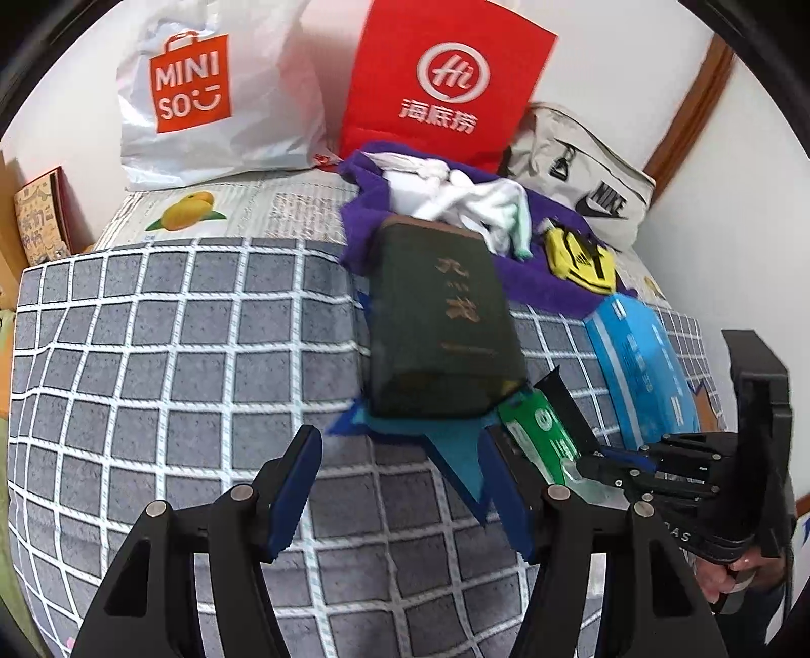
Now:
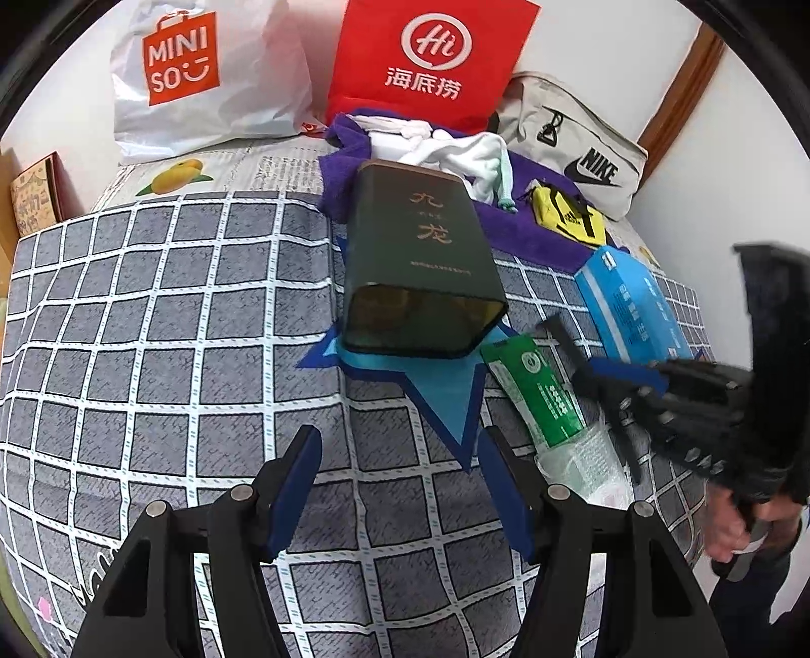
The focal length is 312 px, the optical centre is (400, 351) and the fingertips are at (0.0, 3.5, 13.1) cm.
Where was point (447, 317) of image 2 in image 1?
[468, 383]
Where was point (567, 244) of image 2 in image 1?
[579, 293]
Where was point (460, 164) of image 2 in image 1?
[479, 212]
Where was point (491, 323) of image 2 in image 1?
[510, 392]
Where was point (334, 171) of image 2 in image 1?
[356, 227]
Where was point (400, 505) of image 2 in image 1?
[424, 559]
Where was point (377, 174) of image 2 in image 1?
[402, 234]
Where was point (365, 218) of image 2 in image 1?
[392, 285]
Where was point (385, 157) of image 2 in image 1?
[404, 203]
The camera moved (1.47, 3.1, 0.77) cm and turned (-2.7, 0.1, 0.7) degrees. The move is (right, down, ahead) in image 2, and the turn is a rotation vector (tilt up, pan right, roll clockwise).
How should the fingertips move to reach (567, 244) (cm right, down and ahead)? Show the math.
Same point in image 1: (579, 293)
Lens distortion: too large to triangulate
Estimated depth ~ 25.5 cm
Right of the camera ~ 16.0 cm
Down from the camera ~ -10.3 cm
From the fingertips = (right, down, depth) - fingertips = (16.0, -10.3, 25.5) - (0.0, 3.5, 13.1) = (16.0, -13.8, 12.4) cm
If I closed now, would that point be between the fingertips? no
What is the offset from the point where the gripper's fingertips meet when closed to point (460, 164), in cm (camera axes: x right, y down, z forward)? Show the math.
Same point in image 1: (479, 212)
Lens distortion: too large to triangulate
Estimated depth ~ 23.9 cm
Right of the camera ~ 5.5 cm
Down from the camera ~ -16.8 cm
From the fingertips = (right, down, depth) - fingertips = (5.5, -16.8, 23.9) - (0.0, 3.5, 13.1) = (5.5, -20.3, 10.8) cm
If I closed now, would that point be between the fingertips? no
